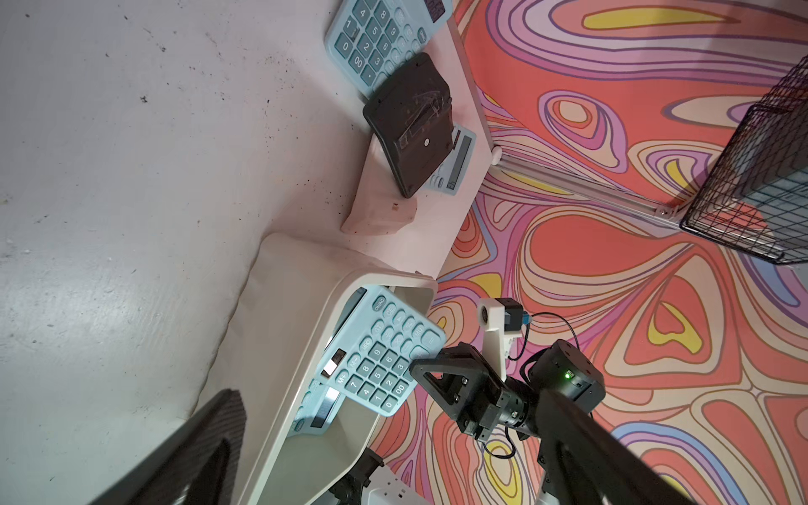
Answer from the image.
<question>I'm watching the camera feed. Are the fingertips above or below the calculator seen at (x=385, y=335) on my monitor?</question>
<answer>Below.</answer>
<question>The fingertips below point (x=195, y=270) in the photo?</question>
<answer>Yes.</answer>
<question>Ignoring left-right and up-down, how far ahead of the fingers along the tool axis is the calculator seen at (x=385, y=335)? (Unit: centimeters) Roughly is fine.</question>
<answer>18 centimeters.</answer>
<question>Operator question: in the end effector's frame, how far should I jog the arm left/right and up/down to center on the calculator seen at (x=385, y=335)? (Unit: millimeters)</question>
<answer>Left: 23 millimeters, then down: 140 millimeters.</answer>
